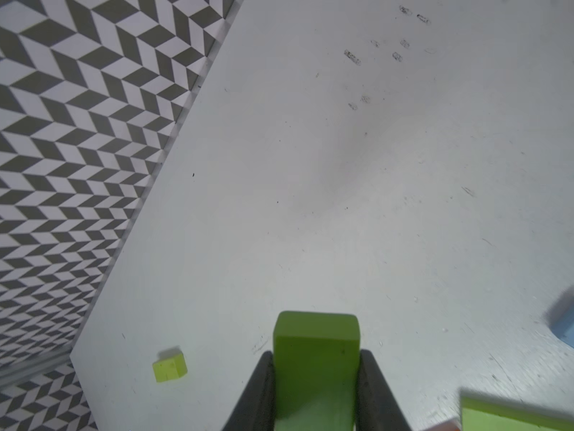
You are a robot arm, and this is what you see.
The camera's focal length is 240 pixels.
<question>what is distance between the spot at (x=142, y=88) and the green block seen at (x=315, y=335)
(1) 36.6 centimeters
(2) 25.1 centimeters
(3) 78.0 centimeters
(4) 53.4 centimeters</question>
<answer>1</answer>
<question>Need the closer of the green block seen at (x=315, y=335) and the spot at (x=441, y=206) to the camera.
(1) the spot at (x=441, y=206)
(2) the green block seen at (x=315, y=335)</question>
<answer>2</answer>
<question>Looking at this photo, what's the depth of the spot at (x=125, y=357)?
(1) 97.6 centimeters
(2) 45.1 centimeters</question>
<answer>2</answer>
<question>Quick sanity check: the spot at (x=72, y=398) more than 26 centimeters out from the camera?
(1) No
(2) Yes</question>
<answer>2</answer>
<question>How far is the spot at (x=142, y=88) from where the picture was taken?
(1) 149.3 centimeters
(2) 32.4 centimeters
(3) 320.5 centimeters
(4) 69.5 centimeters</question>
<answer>2</answer>
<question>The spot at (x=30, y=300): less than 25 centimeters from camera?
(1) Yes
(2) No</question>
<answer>2</answer>
